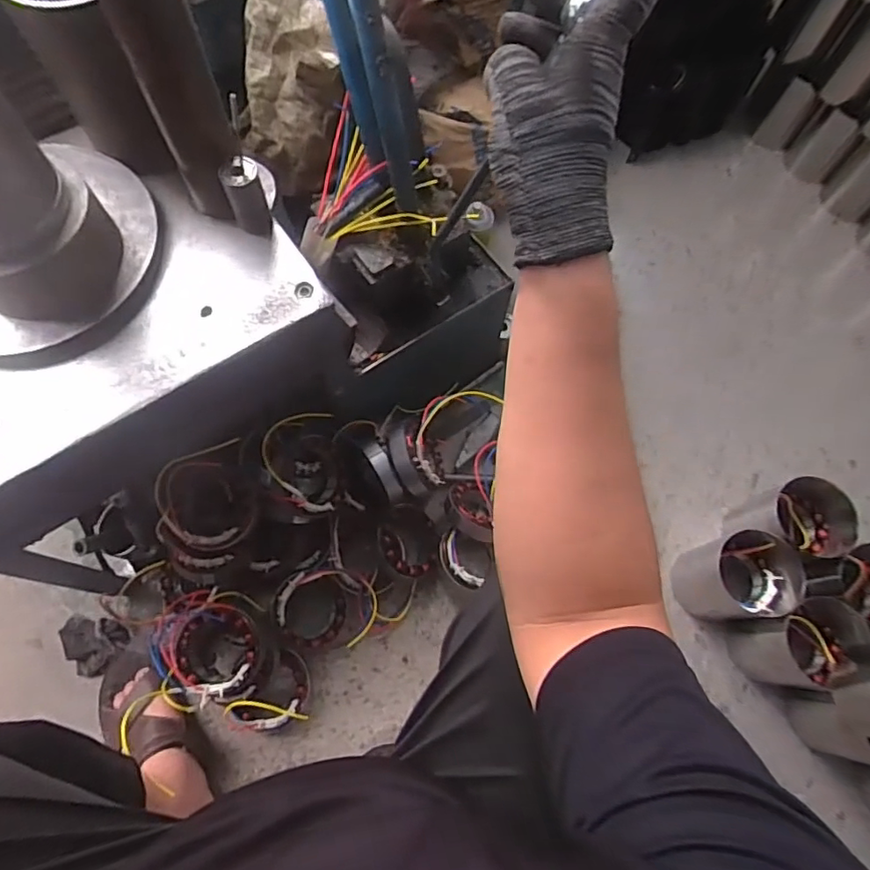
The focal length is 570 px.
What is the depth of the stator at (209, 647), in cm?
79.1
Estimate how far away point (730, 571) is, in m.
0.822
